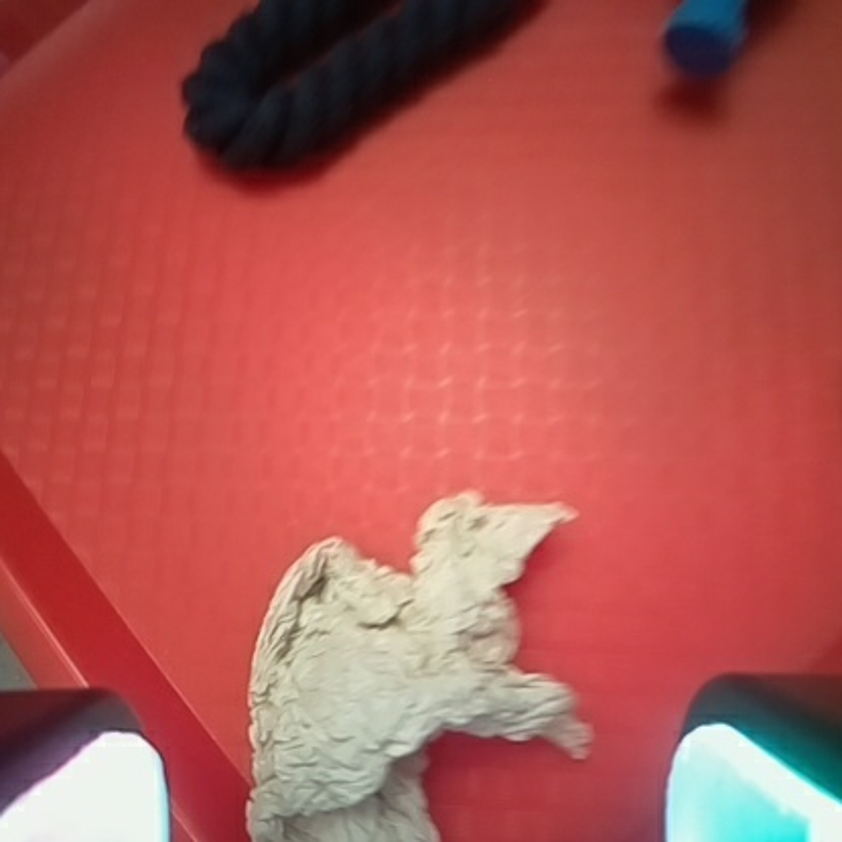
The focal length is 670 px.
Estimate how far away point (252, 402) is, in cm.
16.9
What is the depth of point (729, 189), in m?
0.16
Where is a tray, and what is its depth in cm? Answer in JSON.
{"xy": [595, 285], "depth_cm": 16.1}
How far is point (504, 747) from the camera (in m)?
0.15
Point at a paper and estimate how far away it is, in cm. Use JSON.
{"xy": [378, 660], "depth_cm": 12.6}
